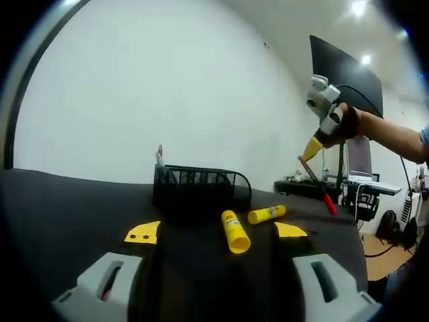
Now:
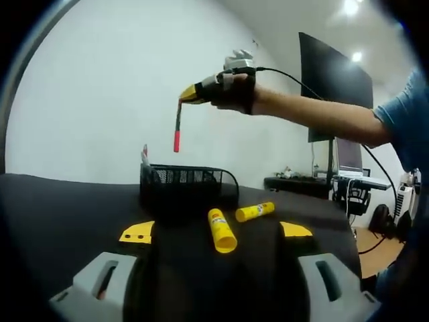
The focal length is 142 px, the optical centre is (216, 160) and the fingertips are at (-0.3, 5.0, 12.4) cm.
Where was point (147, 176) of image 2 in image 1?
[161, 176]
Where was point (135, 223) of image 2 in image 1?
[141, 222]
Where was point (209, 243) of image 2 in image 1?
[222, 244]
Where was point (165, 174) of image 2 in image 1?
[180, 175]
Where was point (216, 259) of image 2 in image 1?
[228, 259]
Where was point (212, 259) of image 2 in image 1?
[223, 260]
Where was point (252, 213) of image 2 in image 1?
[264, 216]
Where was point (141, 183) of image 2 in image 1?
[155, 183]
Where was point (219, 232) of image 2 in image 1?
[233, 233]
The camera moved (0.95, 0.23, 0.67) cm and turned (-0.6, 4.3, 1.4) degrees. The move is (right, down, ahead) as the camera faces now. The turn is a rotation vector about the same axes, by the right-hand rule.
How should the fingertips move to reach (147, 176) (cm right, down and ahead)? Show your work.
In image 1: (161, 176)
Lens distortion: small
Corrected for the turn = (161, 176) rotated by (0.6, -4.3, -1.4) degrees = (149, 177)
Shift in x = 149 − 147 = 2 px, too small to triangulate
Depth ≈ 27.5 cm
Right of the camera ≈ -14.8 cm
Down from the camera ≈ 3.3 cm
Offset = (right, down, depth) − fingertips = (-14.8, 3.3, 27.5) − (-0.3, 5.0, 12.4) = (-14.5, -1.7, 15.1) cm
Between the fingers? no
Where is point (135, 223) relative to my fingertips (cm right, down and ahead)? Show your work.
In image 1: (141, 222)
Lens distortion: too large to triangulate
Depth ≈ 20.6 cm
Right of the camera ≈ -14.6 cm
Down from the camera ≈ 11.2 cm
Offset = (right, down, depth) − fingertips = (-14.6, 11.2, 20.6) − (-0.3, 5.0, 12.4) = (-14.3, 6.2, 8.2) cm
Between the fingers? no
